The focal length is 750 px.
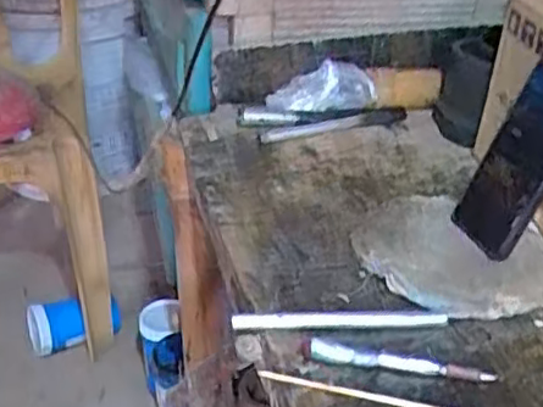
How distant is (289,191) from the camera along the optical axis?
732mm

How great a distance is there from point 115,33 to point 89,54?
7.4 centimetres

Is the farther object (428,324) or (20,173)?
(20,173)

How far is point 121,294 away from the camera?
1.459 metres

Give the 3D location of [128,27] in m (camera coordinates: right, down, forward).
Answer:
(-0.282, -0.349, 1.480)

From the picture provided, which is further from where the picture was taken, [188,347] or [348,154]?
[188,347]

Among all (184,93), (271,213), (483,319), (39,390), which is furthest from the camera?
(39,390)

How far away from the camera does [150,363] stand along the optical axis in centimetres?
114.6

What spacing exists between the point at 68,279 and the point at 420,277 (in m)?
0.897

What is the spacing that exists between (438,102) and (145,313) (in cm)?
55.8

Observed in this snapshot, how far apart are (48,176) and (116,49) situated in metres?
0.506

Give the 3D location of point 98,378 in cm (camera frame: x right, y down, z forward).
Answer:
(-28.4, 28.7, 122.7)

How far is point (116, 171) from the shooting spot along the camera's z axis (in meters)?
1.699

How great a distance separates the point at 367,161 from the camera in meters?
0.773

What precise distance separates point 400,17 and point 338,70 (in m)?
0.123

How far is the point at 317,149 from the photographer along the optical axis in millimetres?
799

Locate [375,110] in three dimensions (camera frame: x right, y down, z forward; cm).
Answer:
(11.7, -10.5, 84.6)

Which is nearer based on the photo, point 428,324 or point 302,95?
point 428,324

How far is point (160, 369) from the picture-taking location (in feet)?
3.739

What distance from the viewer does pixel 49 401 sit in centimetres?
118.6

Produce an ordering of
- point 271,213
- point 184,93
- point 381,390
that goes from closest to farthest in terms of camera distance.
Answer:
point 381,390, point 271,213, point 184,93

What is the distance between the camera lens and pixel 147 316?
114.5cm

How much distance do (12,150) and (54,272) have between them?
14.58 inches
